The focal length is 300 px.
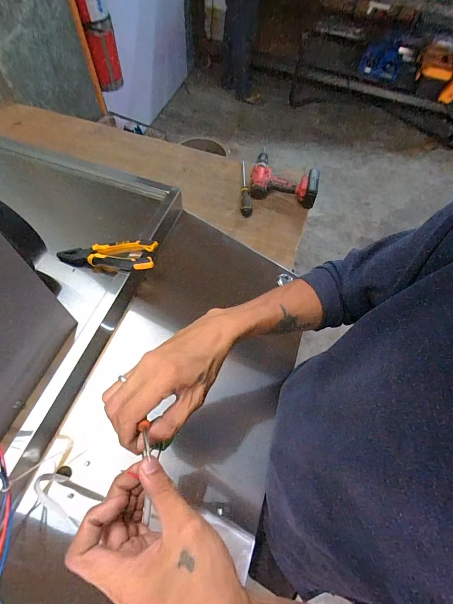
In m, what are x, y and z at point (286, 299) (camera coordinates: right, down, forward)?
(0.076, -0.003, 0.378)

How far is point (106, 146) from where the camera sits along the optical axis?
1002 millimetres

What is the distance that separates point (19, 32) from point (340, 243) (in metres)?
1.740

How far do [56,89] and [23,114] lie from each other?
0.306 meters

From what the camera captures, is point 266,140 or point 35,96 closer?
point 35,96

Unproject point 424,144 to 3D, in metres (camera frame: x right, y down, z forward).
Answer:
(1.503, -1.190, 2.285)

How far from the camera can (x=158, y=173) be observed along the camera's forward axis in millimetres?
976

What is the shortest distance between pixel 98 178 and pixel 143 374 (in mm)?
479

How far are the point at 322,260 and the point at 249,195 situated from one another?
42.29 inches

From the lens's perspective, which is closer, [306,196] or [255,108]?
[306,196]

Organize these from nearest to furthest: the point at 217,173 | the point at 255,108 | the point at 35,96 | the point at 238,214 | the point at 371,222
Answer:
the point at 238,214 < the point at 217,173 < the point at 35,96 < the point at 371,222 < the point at 255,108

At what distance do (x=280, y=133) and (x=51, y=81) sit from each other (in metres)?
1.682

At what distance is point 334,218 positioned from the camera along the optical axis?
6.220 feet

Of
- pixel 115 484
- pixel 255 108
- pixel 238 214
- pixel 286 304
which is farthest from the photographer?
pixel 255 108

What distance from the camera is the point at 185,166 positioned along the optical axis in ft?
3.221

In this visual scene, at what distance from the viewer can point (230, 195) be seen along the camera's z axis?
3.032 feet

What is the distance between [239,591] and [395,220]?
2237 mm

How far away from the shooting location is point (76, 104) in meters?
1.348

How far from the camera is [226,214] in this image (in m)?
0.893

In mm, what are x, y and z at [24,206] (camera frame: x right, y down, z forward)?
(-479, -227, 716)

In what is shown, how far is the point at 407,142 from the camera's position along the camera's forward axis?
2.253 meters

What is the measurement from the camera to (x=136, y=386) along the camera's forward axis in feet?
0.889

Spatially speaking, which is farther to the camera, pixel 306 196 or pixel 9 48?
pixel 9 48
